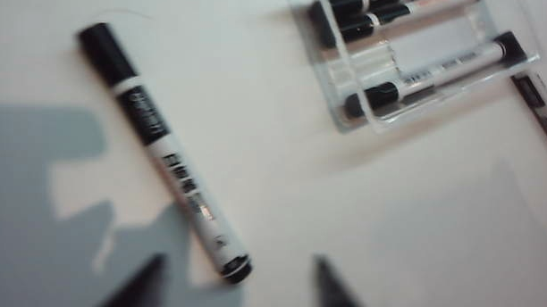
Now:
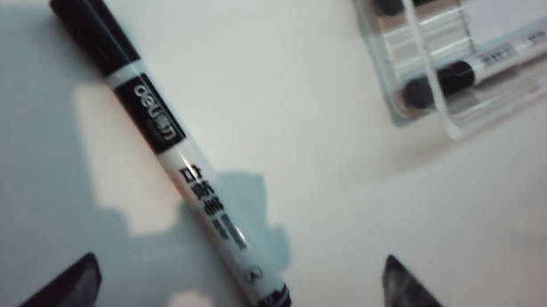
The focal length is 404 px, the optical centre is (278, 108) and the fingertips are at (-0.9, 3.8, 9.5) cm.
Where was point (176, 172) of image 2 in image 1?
[160, 159]
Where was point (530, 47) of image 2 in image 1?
[444, 72]
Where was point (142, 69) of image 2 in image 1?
[140, 83]
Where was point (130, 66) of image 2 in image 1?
[130, 80]
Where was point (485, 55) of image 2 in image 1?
[407, 78]
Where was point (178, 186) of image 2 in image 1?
[161, 171]
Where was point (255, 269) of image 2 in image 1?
[221, 238]
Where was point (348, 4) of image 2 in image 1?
[299, 41]
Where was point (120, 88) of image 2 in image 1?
[121, 96]
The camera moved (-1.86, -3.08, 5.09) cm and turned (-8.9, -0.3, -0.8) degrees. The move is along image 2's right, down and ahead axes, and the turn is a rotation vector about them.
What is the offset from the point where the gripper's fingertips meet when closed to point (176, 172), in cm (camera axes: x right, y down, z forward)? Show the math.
Match in image 1: (160, 159)
Lens distortion: small
With the camera's turn undone = (160, 159) rotated by (8.9, 0.3, 0.8) degrees = (163, 94)
Disparity in y = 94 - 172 = -78 px
Pixels from centre = 94 - 108 = -14 px
Depth = (focal length * move down - pixels from centre * move ahead) / disparity = (404 * (-3.08) - (-14) * 5.09) / (-78) = (-1244.32 - (-71.26)) / (-78) = -1173.06 / (-78) = 15.0 cm
Right of the camera = (x - centre x) * depth / focal length = (176 - 278) * 15.0 / 404 = -3.8 cm
Down from the camera = (y - centre y) * depth / focal length = (172 - 108) * 15.0 / 404 = 2.4 cm
From the fingertips = (right, down, depth) - fingertips = (-3.8, 2.4, 15.0) - (-0.9, 3.8, 9.5) = (-2.9, -1.4, 5.5) cm
Between the fingers? no
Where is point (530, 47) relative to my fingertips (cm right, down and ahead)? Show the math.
Match in image 1: (444, 72)
Lens distortion: small
With the camera's turn undone = (444, 72) rotated by (8.9, 0.3, 0.8) degrees = (452, 10)
Disparity in x = 452 - 530 = -78 px
Pixels from centre = 452 - 278 = 174 px
Depth = (focal length * move right - pixels from centre * move ahead) / disparity = (404 * (-1.86) - 174 * 5.09) / (-78) = (-751.44 - 885.66) / (-78) = -1637.1 / (-78) = 21.0 cm
Right of the camera = (x - centre x) * depth / focal length = (530 - 278) * 21.0 / 404 = 13.1 cm
Down from the camera = (y - centre y) * depth / focal length = (47 - 108) * 21.0 / 404 = -3.2 cm
From the fingertips = (right, down, depth) - fingertips = (13.1, -3.2, 21.0) - (-0.9, 3.8, 9.5) = (14.0, -7.0, 11.5) cm
Between the fingers? no
